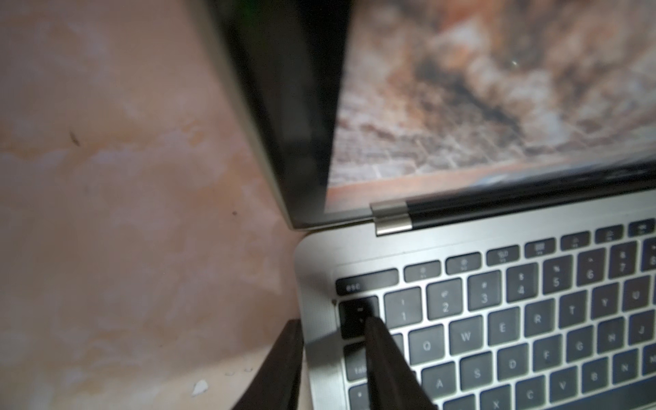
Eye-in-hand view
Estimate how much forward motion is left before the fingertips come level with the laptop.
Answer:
1.2cm
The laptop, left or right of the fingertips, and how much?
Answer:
Right 6.6cm
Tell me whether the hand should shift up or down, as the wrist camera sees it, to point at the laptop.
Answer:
Up
